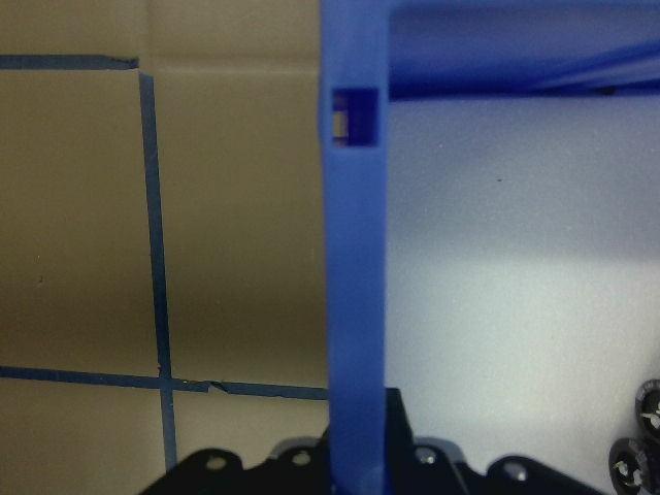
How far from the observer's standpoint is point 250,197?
0.340 m

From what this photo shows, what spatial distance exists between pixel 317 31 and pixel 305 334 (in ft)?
0.697

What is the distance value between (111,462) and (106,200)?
22.0 centimetres

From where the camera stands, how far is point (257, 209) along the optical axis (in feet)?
1.120

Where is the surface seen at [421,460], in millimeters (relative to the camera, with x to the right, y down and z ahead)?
(21, 50, 112)

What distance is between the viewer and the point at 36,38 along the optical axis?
1.087ft

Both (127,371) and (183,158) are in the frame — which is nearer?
(183,158)

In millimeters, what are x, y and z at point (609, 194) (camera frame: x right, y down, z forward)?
(153, -29, 265)

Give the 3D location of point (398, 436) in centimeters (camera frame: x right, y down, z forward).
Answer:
(1.7, 5.0, 12.6)

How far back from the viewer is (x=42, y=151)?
34.7 cm

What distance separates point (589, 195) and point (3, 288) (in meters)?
0.421

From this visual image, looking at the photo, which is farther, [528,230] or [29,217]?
[29,217]

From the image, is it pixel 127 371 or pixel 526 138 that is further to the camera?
pixel 127 371

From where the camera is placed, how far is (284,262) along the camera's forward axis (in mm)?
347

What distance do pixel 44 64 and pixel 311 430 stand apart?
33.2 centimetres

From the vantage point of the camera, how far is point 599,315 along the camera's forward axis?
0.914 ft

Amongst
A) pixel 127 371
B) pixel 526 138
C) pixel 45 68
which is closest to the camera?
pixel 526 138

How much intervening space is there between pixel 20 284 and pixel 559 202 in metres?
0.390

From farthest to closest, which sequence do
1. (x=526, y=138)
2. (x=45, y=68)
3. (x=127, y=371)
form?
(x=127, y=371), (x=45, y=68), (x=526, y=138)

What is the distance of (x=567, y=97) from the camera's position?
0.256 m

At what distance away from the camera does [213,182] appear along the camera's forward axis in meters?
0.340

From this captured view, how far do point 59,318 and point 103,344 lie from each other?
0.133 feet

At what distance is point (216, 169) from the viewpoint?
0.338m
